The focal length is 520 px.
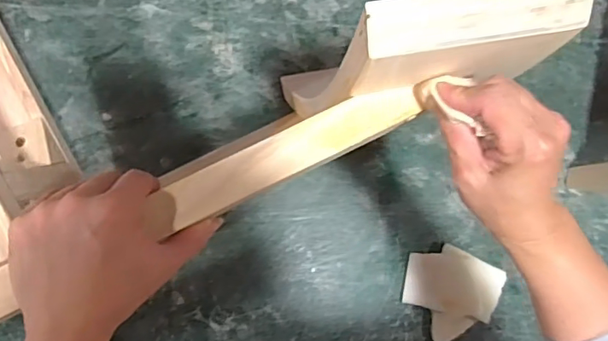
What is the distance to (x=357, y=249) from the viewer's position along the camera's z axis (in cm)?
68.3

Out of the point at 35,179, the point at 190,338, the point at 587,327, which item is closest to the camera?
the point at 587,327

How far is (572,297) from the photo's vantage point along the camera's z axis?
12.97 inches

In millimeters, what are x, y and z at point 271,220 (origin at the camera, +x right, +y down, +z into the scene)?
(-41, 67, 672)

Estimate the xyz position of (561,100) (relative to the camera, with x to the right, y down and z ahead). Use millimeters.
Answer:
(371, -99, 745)

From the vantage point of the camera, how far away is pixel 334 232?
0.68 metres

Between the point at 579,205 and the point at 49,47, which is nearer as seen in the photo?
the point at 49,47

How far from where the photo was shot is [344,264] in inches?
26.73

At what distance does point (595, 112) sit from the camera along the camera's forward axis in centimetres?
74.2

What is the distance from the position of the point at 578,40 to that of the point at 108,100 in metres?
0.65

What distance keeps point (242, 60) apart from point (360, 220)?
0.848 ft

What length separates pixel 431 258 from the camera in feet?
2.24

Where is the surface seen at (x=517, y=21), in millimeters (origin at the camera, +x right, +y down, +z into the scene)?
(122, -83, 301)

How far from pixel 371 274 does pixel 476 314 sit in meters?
0.15

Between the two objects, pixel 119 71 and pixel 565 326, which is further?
pixel 119 71

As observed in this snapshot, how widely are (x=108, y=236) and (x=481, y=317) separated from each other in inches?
20.60

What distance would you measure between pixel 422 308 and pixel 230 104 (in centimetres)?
37.0

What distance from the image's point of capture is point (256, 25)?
27.30 inches

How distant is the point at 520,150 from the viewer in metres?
0.29

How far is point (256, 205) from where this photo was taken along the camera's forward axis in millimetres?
669

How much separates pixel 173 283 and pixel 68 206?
1.202 ft

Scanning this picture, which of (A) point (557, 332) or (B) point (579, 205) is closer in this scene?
(A) point (557, 332)

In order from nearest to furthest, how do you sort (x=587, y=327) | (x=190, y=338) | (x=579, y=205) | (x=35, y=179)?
(x=587, y=327) → (x=35, y=179) → (x=190, y=338) → (x=579, y=205)
